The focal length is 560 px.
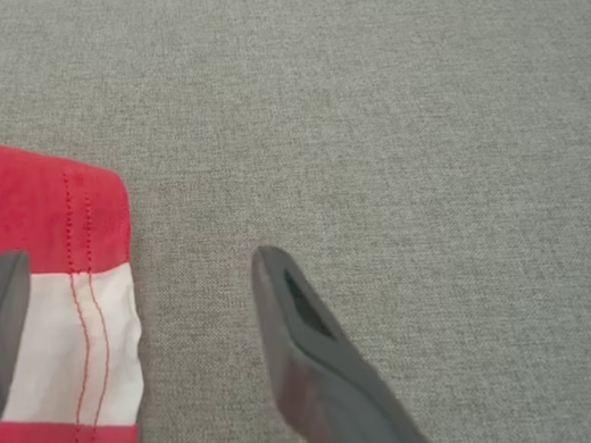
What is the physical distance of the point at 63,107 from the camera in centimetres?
21.9

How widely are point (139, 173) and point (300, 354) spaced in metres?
0.135

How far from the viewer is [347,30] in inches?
10.39

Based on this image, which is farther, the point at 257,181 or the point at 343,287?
the point at 257,181

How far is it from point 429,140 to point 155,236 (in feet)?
0.357

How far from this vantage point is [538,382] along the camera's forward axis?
0.581 ft

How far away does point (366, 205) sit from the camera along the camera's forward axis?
20.5 centimetres

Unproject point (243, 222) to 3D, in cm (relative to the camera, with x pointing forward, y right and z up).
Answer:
(19.4, -1.8, 0.0)

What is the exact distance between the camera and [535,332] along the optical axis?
185mm

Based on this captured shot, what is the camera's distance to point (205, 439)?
15.4 cm

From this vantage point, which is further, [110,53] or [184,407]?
[110,53]

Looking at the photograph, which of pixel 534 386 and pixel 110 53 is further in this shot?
pixel 110 53

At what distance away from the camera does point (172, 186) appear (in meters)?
0.199

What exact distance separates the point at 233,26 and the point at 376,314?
0.151m

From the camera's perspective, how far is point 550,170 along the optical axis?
0.224 meters

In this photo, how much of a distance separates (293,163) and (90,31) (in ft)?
0.404

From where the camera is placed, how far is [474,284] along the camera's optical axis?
19.2cm

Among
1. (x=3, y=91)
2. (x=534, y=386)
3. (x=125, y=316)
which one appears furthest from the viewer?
(x=3, y=91)

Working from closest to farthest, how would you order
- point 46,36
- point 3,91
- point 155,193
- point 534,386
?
point 534,386
point 155,193
point 3,91
point 46,36

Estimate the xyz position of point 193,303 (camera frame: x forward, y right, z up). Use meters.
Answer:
(0.175, -0.032, -0.026)

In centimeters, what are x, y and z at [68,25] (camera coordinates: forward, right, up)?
(25.5, -10.7, 9.5)

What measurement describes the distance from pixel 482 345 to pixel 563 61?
143 millimetres

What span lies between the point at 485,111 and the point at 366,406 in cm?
18.4
